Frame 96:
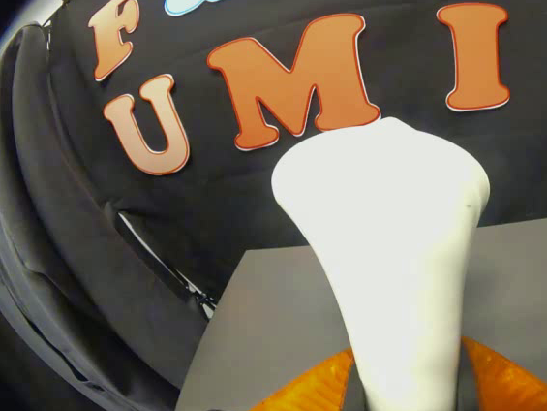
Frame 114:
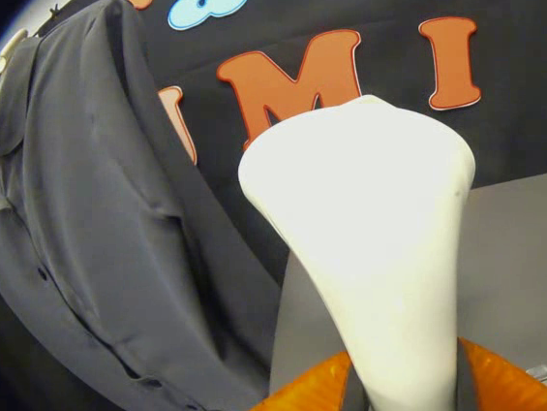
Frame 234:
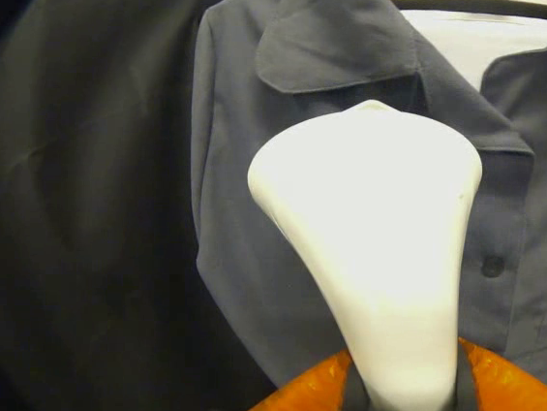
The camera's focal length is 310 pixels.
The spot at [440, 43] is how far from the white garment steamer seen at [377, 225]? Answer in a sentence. It comes to 0.127 m.
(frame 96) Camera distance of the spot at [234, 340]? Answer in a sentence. I'd estimate 0.276 m.
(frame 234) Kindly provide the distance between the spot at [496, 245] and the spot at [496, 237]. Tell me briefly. Roughly 0.007 m.
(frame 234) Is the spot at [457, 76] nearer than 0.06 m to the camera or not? no
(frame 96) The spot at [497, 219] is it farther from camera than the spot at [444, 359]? yes
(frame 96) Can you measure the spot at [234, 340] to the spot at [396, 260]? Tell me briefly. Somewhere around 0.233 m.
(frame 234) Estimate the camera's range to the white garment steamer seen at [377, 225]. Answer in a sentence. It's about 0.101 m away.
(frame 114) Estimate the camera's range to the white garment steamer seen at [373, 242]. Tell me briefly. Estimated at 0.101 m.
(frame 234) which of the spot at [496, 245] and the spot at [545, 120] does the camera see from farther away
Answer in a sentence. I think the spot at [496, 245].
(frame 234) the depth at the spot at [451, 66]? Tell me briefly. 0.127 m, roughly.
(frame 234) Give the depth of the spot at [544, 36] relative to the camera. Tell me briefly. Close to 0.100 m.
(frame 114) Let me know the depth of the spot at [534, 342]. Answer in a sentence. Its depth is about 0.157 m.
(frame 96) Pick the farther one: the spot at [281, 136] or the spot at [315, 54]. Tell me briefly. The spot at [281, 136], by depth.
